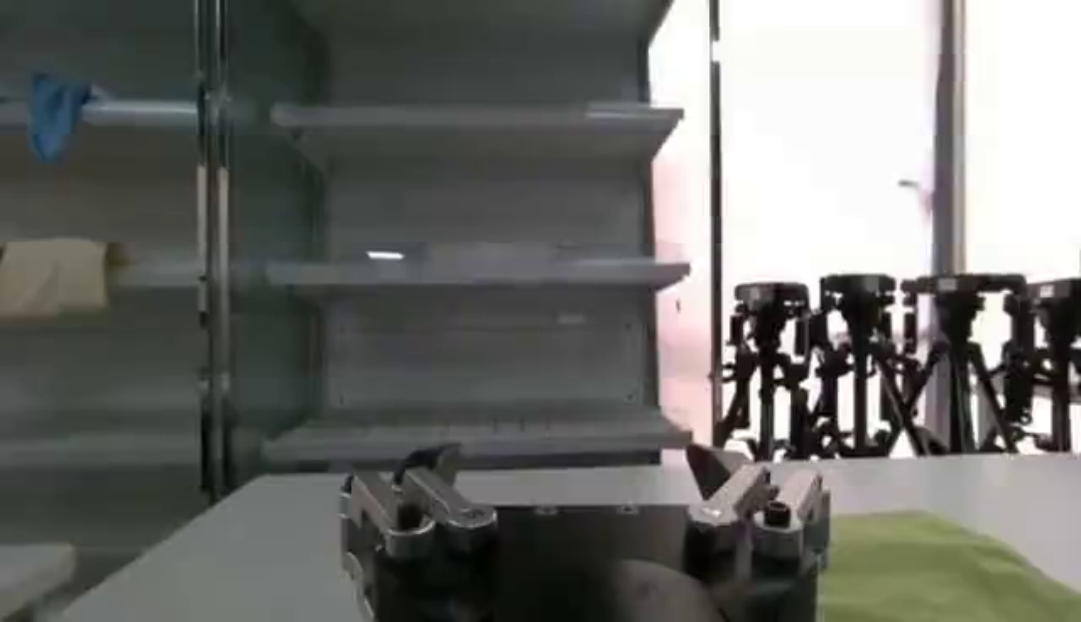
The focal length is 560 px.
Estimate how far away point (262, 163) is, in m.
1.180
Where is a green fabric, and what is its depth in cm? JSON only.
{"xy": [918, 570], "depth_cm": 44.0}
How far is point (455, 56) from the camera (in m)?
1.528
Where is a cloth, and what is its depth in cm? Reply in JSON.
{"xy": [51, 269], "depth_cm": 108.8}
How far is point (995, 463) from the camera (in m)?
0.739
